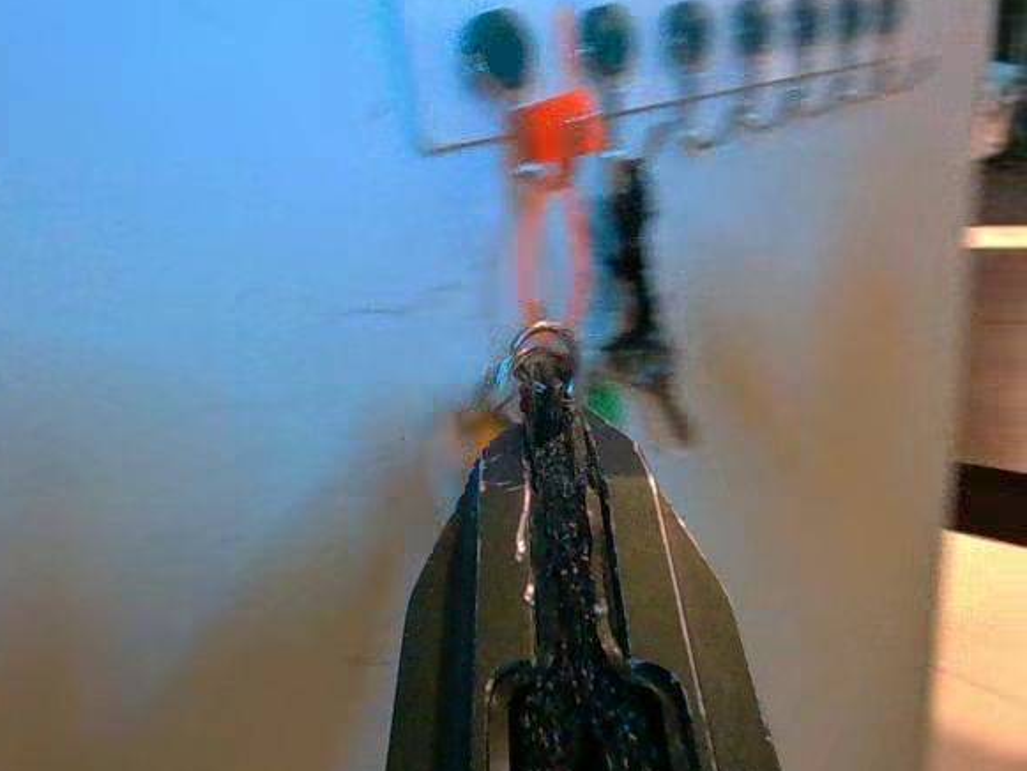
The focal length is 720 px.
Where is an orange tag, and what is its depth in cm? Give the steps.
Location: (557, 129)
Opposite edges: (546, 100), (567, 162)
Span in the image = √((567 − 546)² + (162 − 100)²) = 65 px
True span ≈ 1.5 cm
Depth = focal length × true span ÷ span in the image = 720 × 1.5 ÷ 65 = 16.6 cm
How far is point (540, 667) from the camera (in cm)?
6.7
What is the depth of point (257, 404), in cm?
12.3
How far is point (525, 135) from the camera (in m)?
0.156
